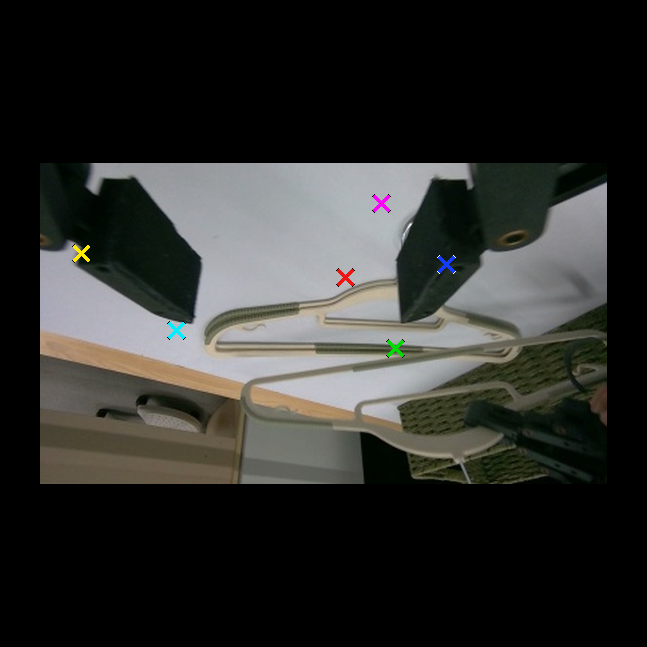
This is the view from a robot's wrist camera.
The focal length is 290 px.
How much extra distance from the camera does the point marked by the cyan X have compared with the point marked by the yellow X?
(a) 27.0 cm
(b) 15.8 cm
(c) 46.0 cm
(a) 27.0 cm

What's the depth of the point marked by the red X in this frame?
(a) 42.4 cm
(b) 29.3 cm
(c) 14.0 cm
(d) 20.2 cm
(b) 29.3 cm

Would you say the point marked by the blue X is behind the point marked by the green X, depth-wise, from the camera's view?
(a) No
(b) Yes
(a) No

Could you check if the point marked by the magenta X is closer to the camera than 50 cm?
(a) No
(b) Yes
(b) Yes

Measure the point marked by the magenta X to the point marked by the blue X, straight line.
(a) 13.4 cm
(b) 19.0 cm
(b) 19.0 cm

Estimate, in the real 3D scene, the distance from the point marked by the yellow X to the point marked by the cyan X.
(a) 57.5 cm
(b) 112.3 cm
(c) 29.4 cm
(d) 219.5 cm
(c) 29.4 cm

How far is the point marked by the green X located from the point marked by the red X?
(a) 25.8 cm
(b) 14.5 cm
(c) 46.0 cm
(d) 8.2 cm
(b) 14.5 cm

